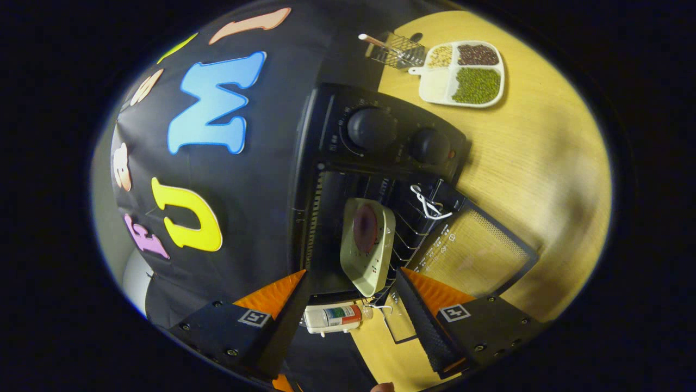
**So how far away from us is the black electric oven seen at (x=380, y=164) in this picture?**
14.6cm

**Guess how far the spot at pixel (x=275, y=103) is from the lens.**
37.5cm

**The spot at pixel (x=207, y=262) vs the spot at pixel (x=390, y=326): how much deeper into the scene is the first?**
28.1cm

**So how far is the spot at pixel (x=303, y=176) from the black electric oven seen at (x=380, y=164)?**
6.7cm

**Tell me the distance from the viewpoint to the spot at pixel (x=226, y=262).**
56.6cm

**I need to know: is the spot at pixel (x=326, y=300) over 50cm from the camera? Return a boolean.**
false

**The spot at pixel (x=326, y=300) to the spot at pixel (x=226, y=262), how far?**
60.9cm

